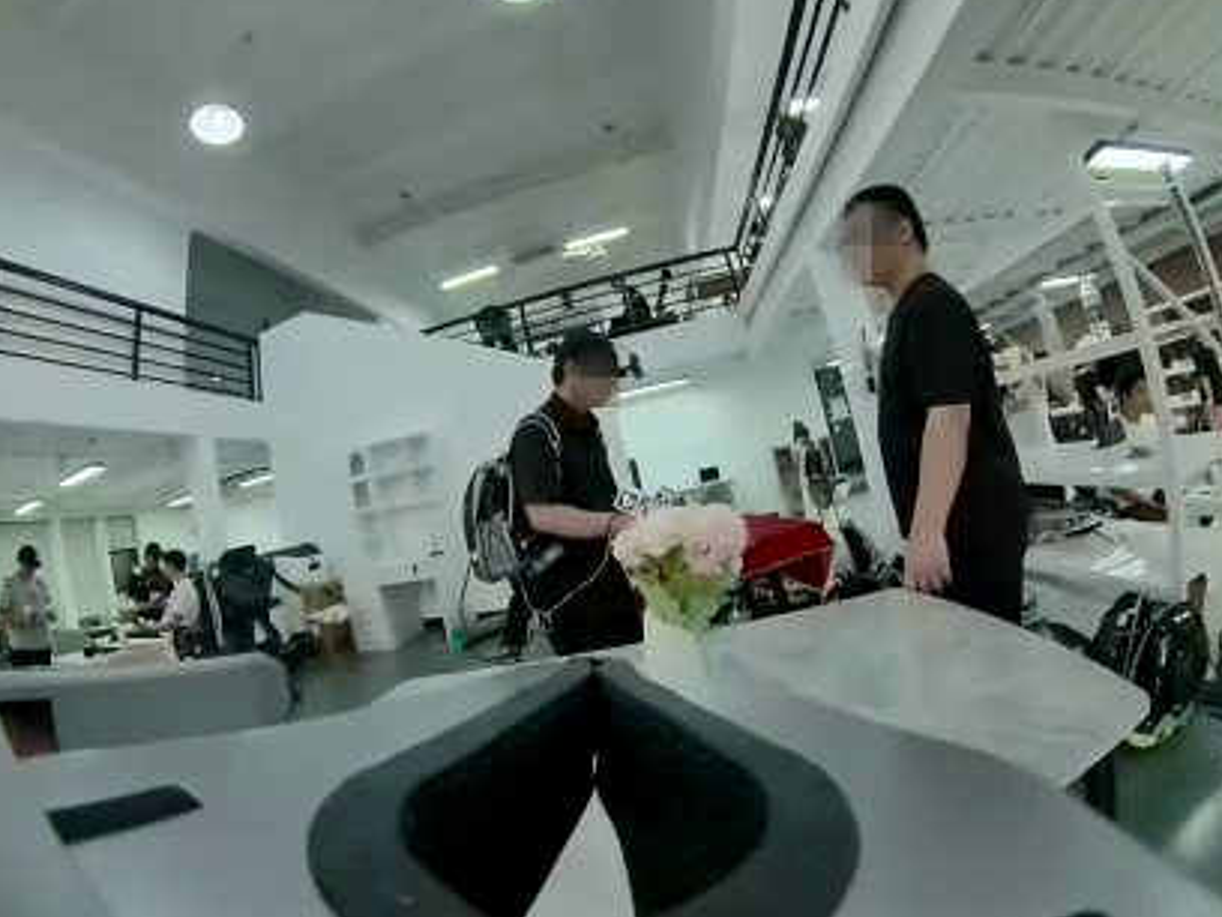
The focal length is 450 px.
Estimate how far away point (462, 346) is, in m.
4.211
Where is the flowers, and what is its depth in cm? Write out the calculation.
Location: (684, 558)
Opposite edges: (624, 569), (738, 569)
Size in the image = 738 - 624 = 114 px
Physical size ≈ 12.9 cm
Depth = focal length · physical size / size in the image = 450 · 12.9 / 114 = 50.9 cm
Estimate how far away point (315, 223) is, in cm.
601.6
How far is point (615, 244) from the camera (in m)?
8.477
